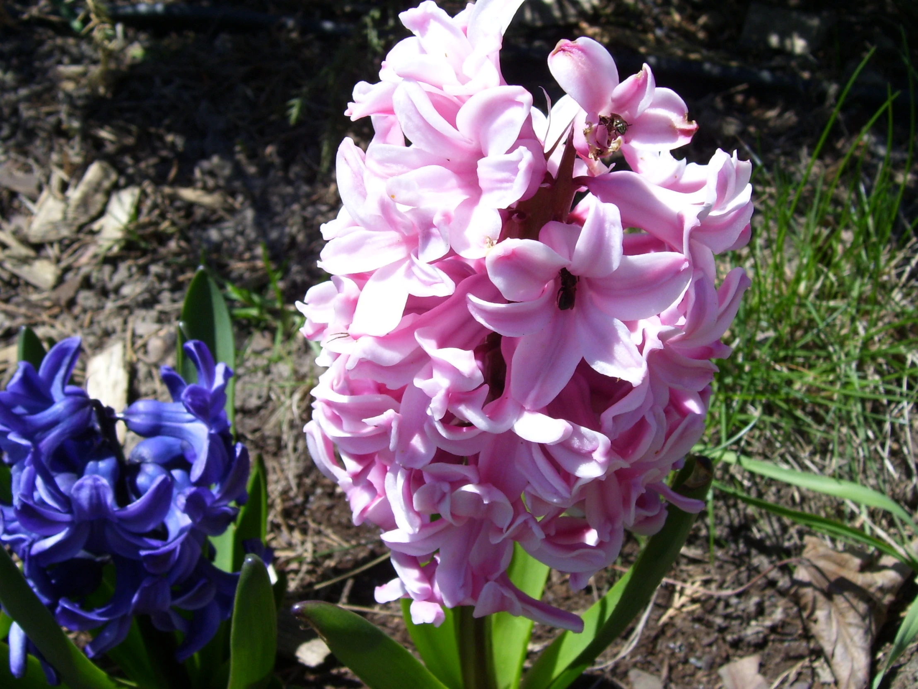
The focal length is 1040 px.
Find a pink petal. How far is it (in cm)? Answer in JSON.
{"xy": [642, 285], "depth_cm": 20.3}
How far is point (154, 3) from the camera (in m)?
0.532
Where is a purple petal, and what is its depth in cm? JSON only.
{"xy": [60, 365], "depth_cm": 26.8}
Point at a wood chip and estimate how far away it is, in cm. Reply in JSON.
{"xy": [109, 380], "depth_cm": 40.4}
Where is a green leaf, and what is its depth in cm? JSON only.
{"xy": [206, 331], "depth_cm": 31.5}
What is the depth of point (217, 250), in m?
0.450
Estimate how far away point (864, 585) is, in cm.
33.1
